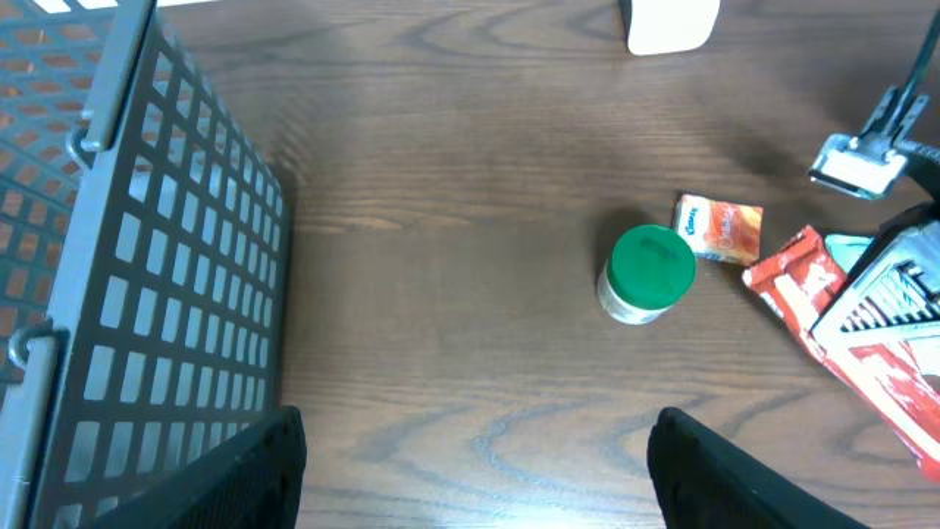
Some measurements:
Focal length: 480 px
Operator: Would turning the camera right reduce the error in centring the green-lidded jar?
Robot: Yes
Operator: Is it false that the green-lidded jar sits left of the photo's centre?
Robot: Yes
